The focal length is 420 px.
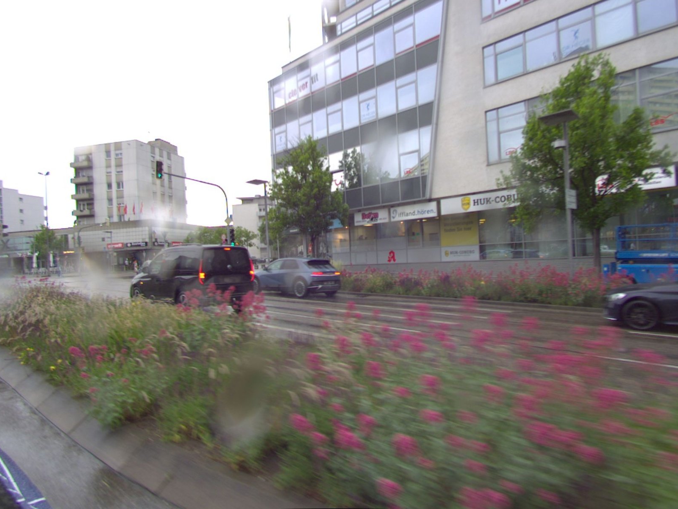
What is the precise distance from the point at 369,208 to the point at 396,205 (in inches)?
81.9

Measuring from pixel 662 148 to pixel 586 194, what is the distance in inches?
181

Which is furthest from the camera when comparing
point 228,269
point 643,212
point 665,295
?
point 643,212

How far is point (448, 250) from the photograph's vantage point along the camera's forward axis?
27.2 m

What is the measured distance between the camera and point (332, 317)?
1024 cm

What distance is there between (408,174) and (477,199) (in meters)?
4.93

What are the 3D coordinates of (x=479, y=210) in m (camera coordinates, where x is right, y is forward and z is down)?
(8.66, 26.05, -2.64)

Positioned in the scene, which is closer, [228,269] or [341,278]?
[228,269]

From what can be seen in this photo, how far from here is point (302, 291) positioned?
651 inches

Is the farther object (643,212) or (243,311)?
(643,212)

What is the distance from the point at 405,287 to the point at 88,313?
39.3 feet

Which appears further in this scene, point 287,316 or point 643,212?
point 643,212

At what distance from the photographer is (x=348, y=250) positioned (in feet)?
109

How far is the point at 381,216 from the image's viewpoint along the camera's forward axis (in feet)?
94.7

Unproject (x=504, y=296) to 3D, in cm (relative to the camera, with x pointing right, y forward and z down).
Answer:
(544, 1390, 134)

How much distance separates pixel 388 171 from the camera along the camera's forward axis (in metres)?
28.3

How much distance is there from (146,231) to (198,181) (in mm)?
50111

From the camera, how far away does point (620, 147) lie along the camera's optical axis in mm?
15580

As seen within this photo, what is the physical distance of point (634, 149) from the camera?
1501cm

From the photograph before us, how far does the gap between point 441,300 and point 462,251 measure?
40.8 feet

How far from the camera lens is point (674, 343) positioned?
6.93 meters

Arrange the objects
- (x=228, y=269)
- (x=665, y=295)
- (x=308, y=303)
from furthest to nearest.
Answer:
1. (x=308, y=303)
2. (x=228, y=269)
3. (x=665, y=295)

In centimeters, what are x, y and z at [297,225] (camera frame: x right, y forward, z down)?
(-284, 2910, -195)
